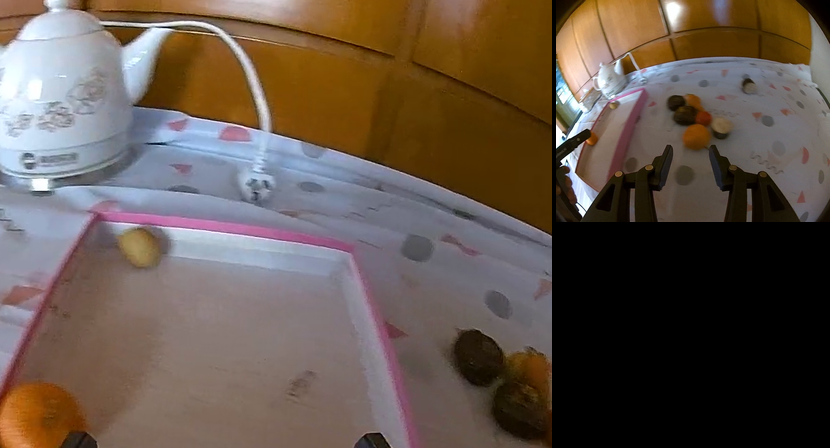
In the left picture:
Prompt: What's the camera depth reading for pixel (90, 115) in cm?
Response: Roughly 34.3 centimetres.

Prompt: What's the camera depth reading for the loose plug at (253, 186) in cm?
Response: Roughly 39.4 centimetres.

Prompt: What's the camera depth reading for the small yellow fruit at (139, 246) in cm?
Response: Roughly 26.8 centimetres.

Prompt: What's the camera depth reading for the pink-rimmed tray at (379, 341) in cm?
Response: Roughly 22.2 centimetres.

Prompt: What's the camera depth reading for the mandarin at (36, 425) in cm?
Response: Roughly 12.4 centimetres.

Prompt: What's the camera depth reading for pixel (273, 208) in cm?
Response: Roughly 39.2 centimetres.

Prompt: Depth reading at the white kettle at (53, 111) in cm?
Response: Roughly 32.2 centimetres.

